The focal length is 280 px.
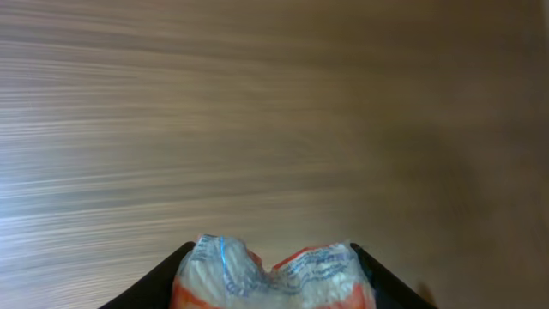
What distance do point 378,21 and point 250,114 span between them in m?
0.183

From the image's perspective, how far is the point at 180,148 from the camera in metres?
0.235

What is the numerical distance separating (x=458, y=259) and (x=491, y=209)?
0.251 ft

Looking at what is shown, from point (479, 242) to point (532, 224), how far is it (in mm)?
88

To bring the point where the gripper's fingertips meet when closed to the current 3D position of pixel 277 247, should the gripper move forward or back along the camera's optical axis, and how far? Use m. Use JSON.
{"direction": "forward", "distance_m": 0.155}

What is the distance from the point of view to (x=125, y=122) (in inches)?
8.86

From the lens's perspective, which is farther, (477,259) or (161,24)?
(477,259)

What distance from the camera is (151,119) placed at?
9.09 inches

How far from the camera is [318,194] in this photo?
10.45 inches

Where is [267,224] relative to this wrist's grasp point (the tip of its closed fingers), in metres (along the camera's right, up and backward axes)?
(-0.004, -0.028, -0.154)

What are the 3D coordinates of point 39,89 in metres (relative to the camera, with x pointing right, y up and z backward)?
(-0.178, 0.049, -0.210)

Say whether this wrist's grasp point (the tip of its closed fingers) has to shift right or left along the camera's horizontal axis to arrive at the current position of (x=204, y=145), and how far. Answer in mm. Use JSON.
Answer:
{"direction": "left", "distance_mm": 58}

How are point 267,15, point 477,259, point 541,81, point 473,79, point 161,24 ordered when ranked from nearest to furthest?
point 161,24 < point 267,15 < point 477,259 < point 473,79 < point 541,81

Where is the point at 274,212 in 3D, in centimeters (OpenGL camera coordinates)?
(0.3, -5.3, -25.2)

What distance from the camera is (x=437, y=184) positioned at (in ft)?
1.003

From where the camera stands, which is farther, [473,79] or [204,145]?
[473,79]

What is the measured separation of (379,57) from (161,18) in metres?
0.222

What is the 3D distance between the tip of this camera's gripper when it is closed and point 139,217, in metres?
0.166

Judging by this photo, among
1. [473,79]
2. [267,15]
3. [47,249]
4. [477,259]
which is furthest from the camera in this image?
[473,79]

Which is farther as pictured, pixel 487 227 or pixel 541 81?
pixel 541 81

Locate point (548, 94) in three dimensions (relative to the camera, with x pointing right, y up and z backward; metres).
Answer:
(0.372, 0.079, -0.371)

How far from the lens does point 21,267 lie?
0.647 ft

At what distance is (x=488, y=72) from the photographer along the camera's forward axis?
344 millimetres

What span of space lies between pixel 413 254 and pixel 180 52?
0.303 meters

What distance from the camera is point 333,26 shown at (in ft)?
0.945

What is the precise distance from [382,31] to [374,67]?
44 mm

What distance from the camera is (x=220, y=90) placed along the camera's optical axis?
0.249 m
